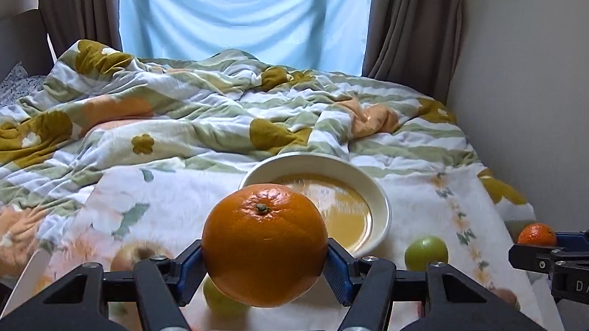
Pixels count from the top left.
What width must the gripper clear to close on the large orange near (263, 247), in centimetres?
Approximately 5.2 centimetres
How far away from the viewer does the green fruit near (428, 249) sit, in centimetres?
Approximately 30.9 centimetres
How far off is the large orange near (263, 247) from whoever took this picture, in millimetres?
Approximately 112 millimetres
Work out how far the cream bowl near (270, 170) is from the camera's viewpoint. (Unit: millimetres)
Approximately 440 millimetres
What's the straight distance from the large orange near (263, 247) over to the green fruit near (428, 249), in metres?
Approximately 0.276 metres
